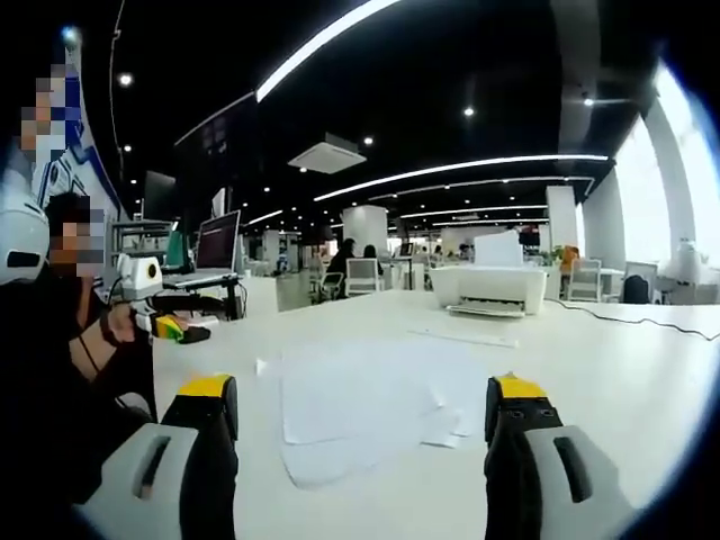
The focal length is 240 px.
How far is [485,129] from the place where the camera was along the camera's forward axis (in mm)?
2788

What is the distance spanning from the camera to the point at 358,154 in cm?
329.6

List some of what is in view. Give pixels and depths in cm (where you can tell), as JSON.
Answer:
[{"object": "person", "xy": [56, 371]}, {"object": "printer", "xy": [488, 288], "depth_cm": 72.9}, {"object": "black cable", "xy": [630, 322]}]

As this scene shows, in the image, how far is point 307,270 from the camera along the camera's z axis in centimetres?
525.5

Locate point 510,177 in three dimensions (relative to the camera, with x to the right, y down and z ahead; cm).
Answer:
(334.9, -214.9, 421.0)

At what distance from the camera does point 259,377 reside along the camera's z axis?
0.345 m

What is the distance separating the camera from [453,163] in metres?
3.765

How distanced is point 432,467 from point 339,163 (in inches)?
155.61

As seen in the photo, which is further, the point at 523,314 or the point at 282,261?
the point at 282,261

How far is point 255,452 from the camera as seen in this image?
175 mm

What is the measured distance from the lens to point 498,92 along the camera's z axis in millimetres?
1907

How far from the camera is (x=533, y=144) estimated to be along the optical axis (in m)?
2.857

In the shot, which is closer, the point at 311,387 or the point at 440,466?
the point at 440,466

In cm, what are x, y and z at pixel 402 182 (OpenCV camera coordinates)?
(95.1, -205.8, 506.6)

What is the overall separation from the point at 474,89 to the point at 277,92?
2.322 meters

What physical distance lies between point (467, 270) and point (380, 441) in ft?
2.176

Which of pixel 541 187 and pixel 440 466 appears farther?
pixel 541 187

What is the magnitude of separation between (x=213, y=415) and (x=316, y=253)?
5.233 m
